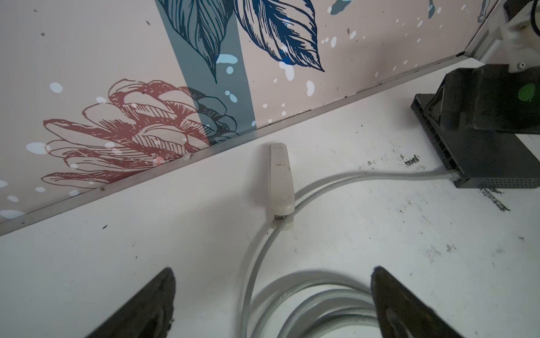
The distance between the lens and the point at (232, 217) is 10 inches.
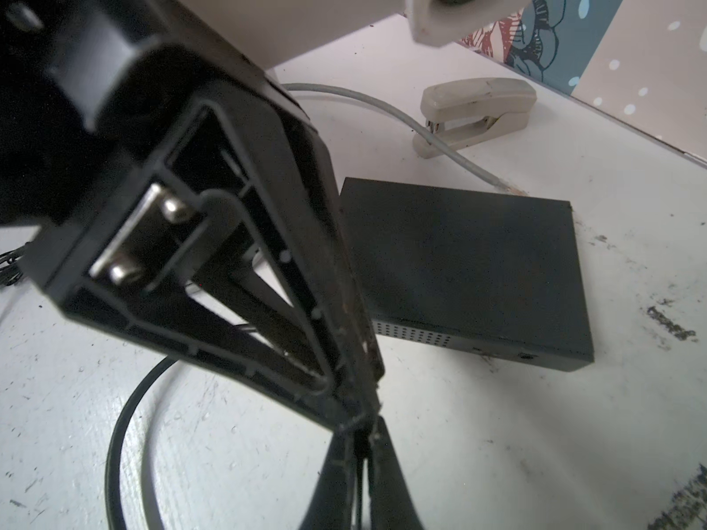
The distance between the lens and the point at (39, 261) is 3 inches.
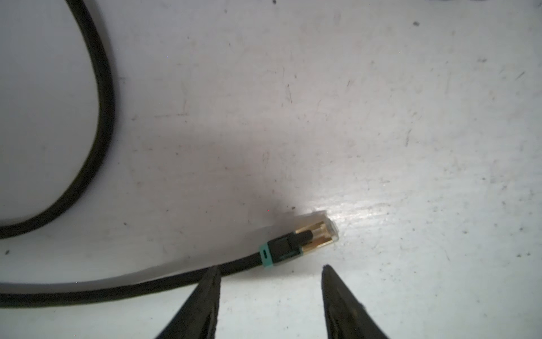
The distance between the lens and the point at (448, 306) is 5 inches.
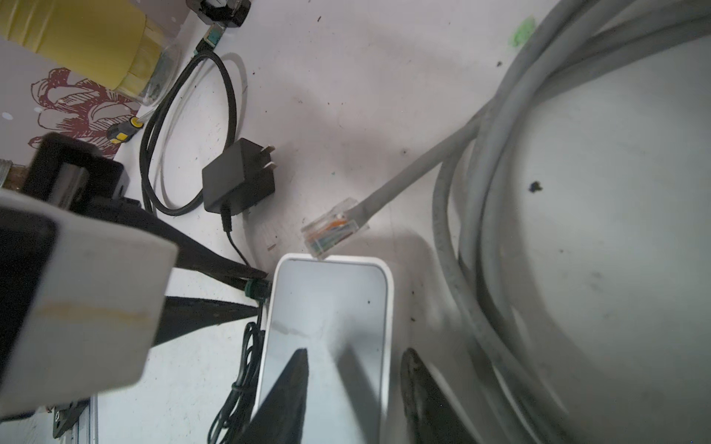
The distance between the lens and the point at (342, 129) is 6 inches.
